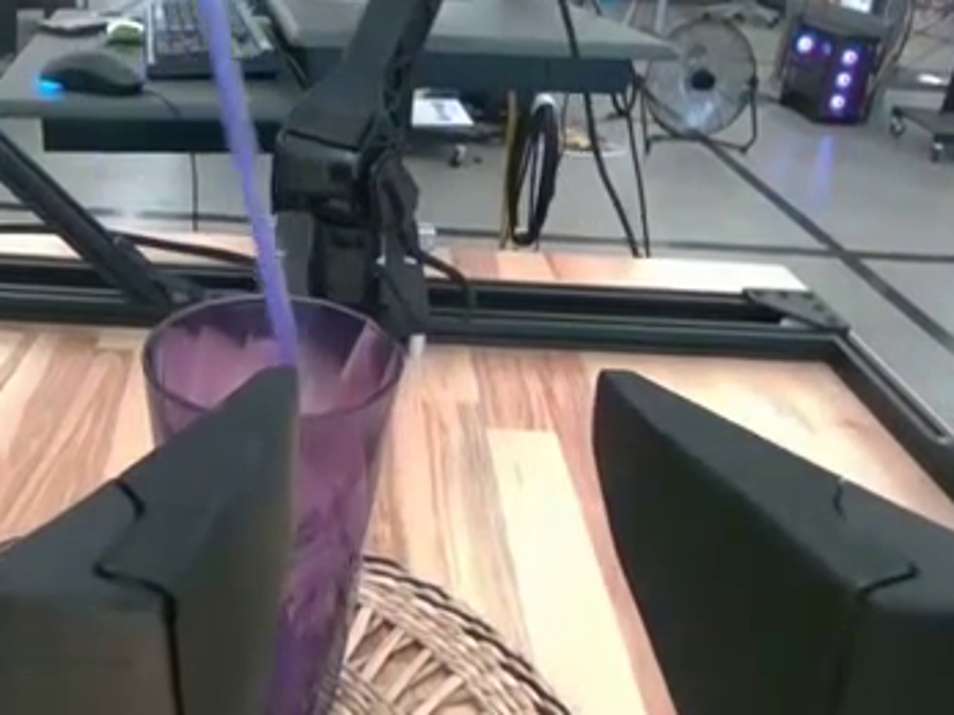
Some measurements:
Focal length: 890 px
Relative to the hand, does the cup near x=342, y=490 fall on the left or right?
Left.

how far ahead of the gripper tips is the cup near x=342, y=490 along its axis
Measure in centimeters. Roughly is fine. Spell it out.
Fifteen centimetres.

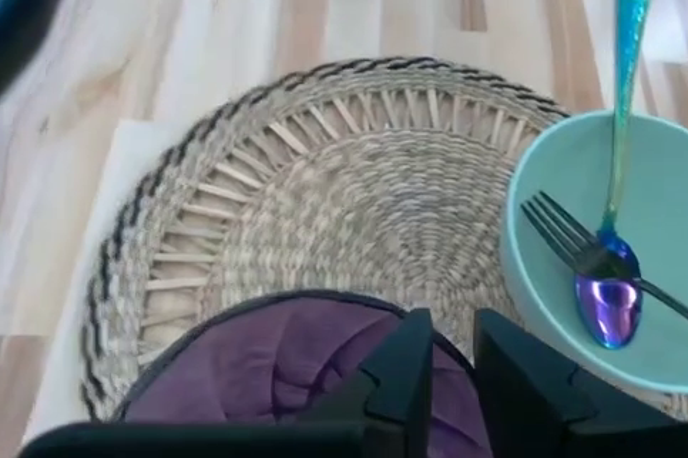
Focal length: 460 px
Relative to the hand, does the dark fork near x=560, y=233 fall on the left or right?
Right.

how far ahead of the gripper tips is the dark fork near x=560, y=233 along its axis
Measure in centimeters. Roughly is fine. Spell it out.
Sixteen centimetres.

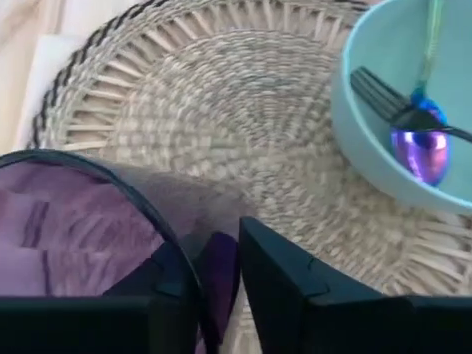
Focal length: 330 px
Relative to the hand, does the black fork near x=391, y=104 fall on the left or right?
Right.

how far ahead of the gripper tips is the black fork near x=391, y=104 along its axis
Measure in centimeters. Roughly is fine. Spell it out.
Fourteen centimetres.

